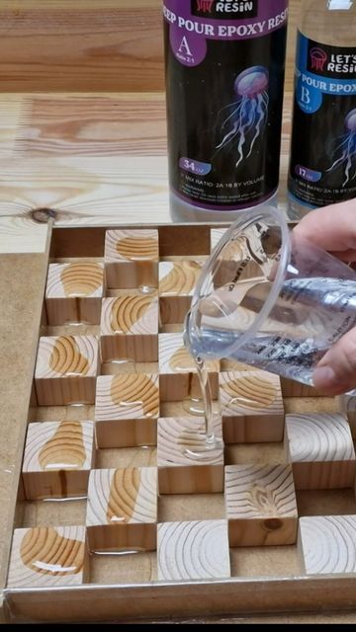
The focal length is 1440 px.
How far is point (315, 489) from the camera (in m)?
0.862
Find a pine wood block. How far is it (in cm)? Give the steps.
Location: (123, 510)
Edges: (117, 550), (128, 468)
Size in pixels = √((128 − 117)² + (550 − 468)²) = 83 px
Real size ≈ 4.8 cm
Distance from the camera = focal length × real size / size in pixels = 1440 × 4.8 / 83 = 83.3 cm
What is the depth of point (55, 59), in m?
1.139
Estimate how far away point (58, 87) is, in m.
1.159
